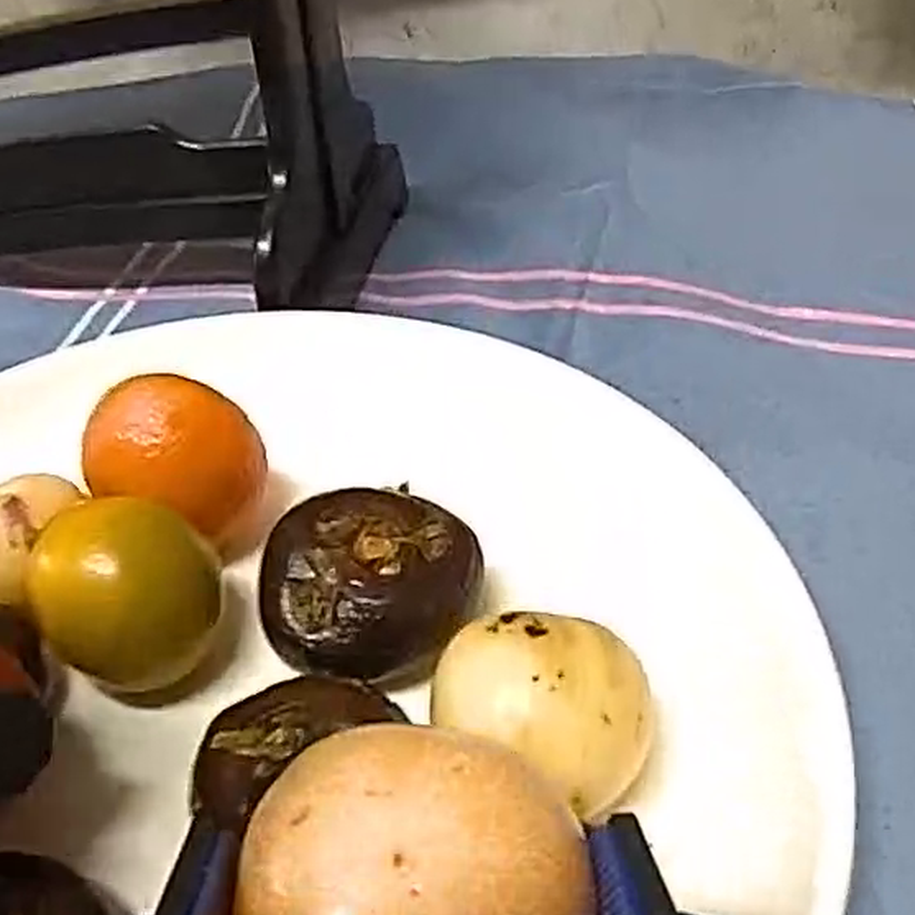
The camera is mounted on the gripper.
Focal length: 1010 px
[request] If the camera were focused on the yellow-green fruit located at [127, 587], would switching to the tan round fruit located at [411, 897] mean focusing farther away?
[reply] no
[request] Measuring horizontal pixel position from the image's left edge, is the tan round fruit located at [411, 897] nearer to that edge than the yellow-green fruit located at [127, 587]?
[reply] no
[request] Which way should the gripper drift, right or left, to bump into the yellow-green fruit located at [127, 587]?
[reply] left
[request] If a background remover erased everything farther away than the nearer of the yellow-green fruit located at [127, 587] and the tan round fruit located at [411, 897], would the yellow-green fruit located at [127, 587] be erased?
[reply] yes
